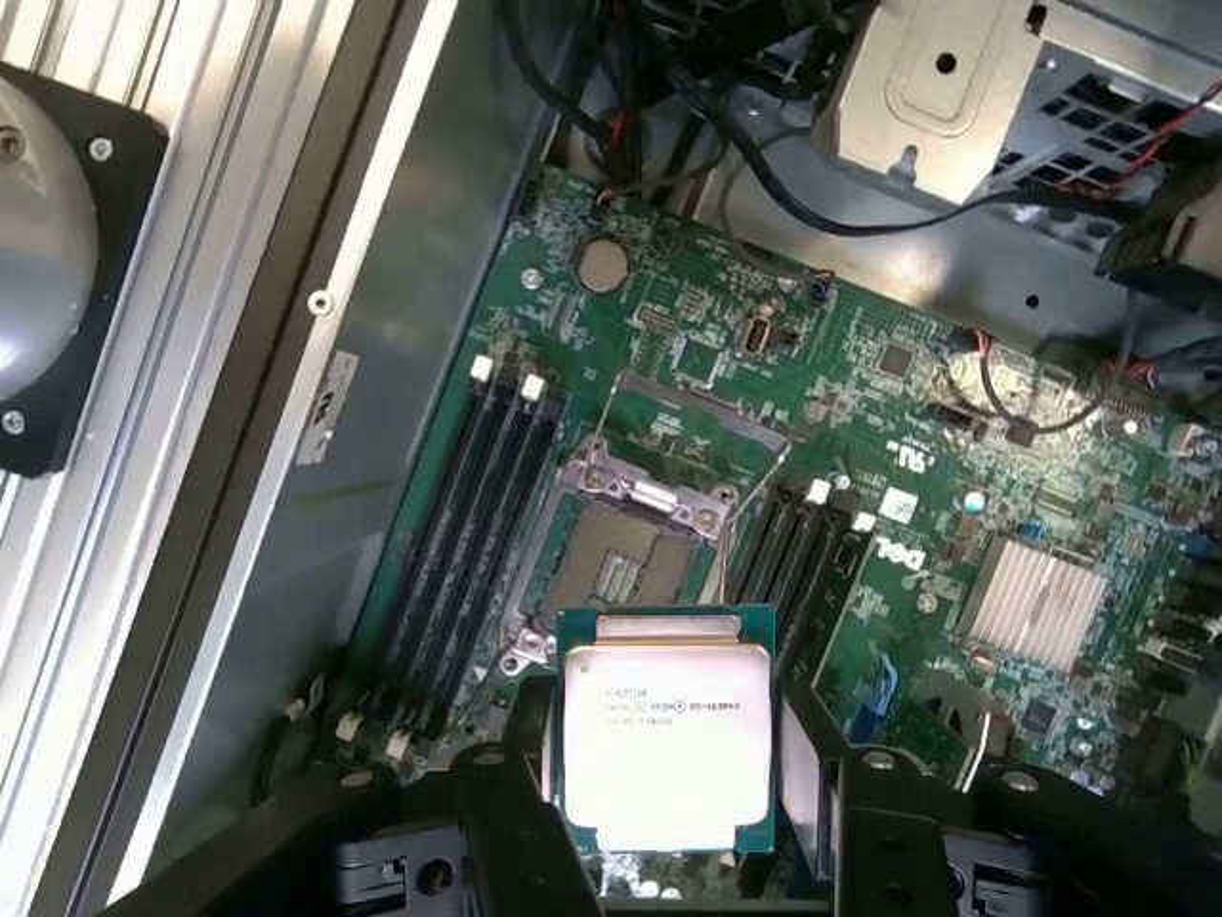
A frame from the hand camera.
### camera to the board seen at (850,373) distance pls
30.1 cm, roughly.

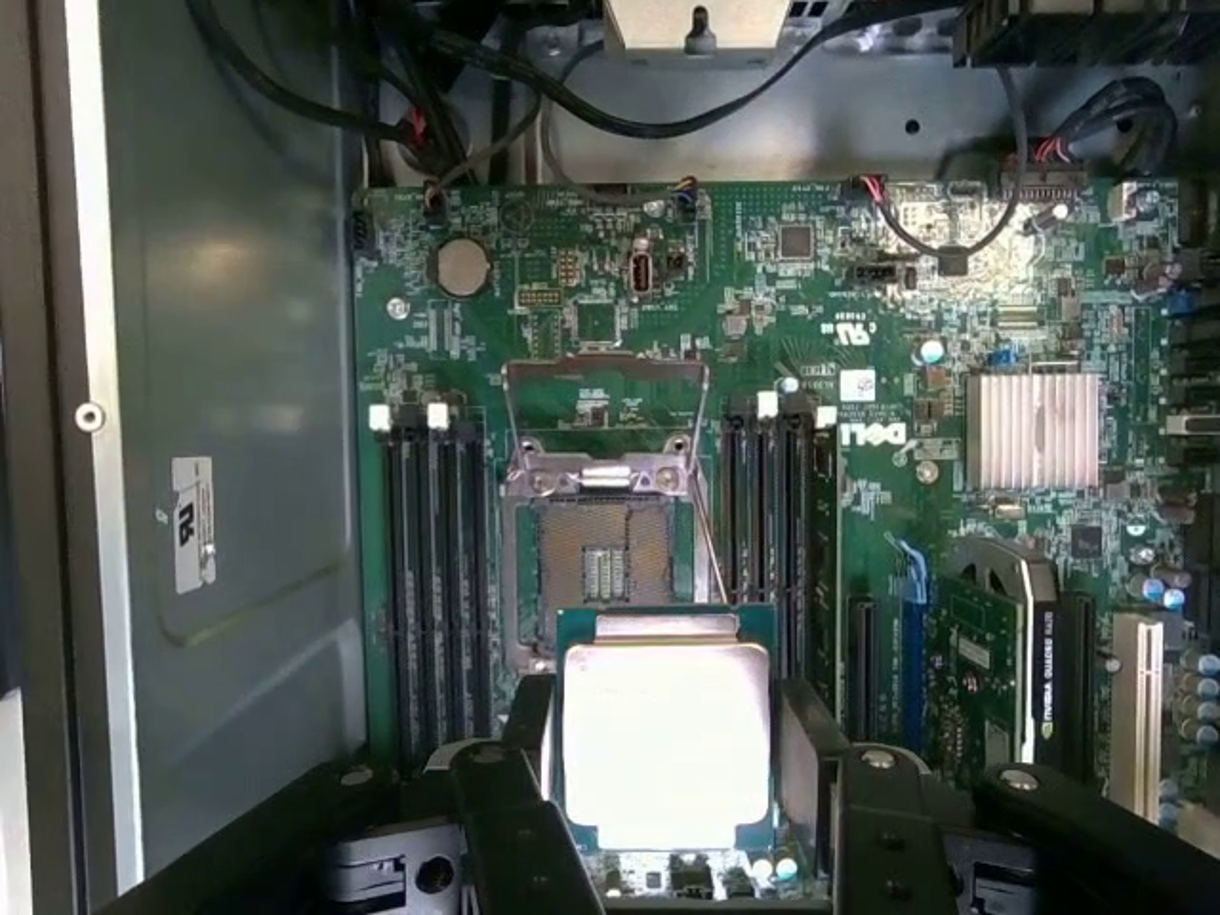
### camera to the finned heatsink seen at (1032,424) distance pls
27.0 cm, roughly.

